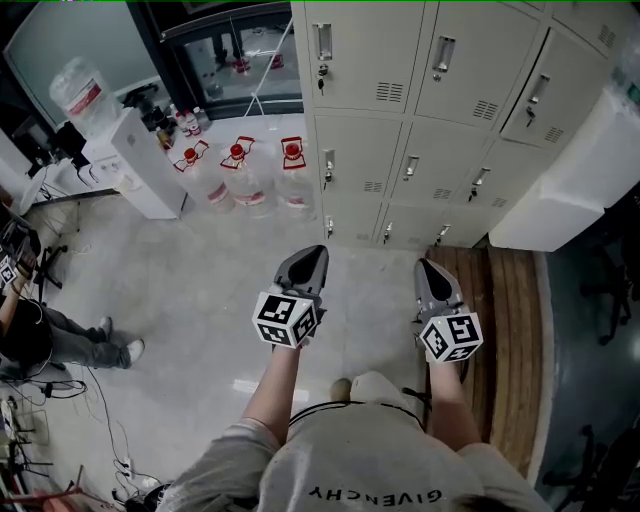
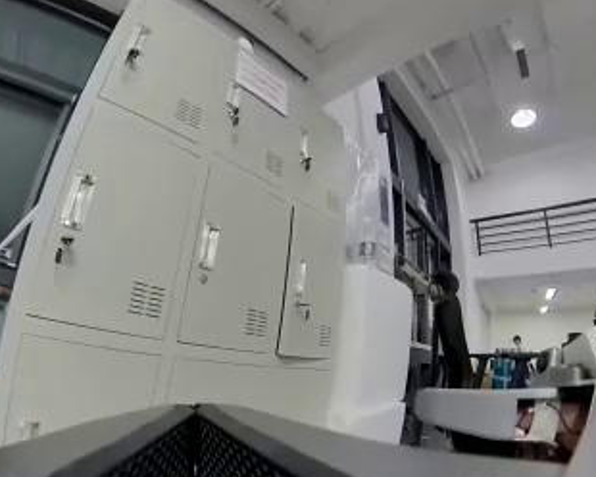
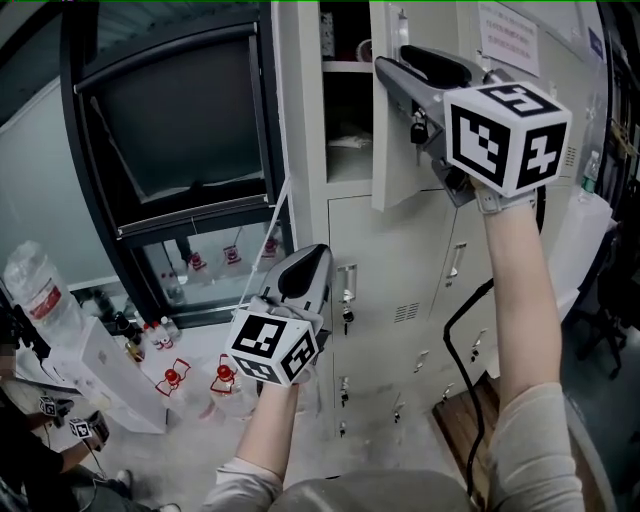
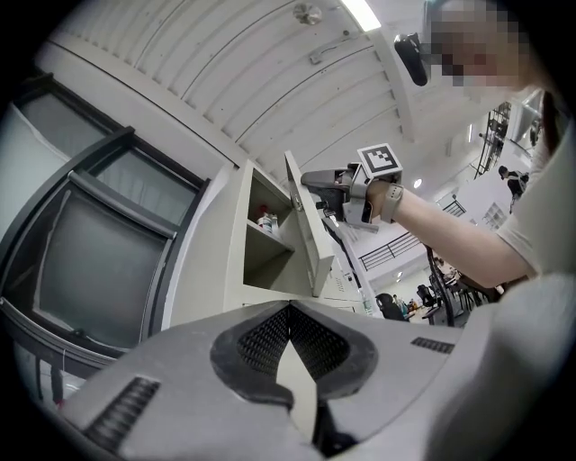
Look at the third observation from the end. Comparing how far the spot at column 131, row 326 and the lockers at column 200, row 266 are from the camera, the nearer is the spot at column 131, row 326.
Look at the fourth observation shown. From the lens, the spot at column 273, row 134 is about 124.6 cm away.
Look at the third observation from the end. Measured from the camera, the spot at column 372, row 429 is 97.5 cm away.
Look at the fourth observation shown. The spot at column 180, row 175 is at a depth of 105.7 cm.
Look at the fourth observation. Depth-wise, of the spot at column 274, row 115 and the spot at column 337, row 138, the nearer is the spot at column 274, row 115.
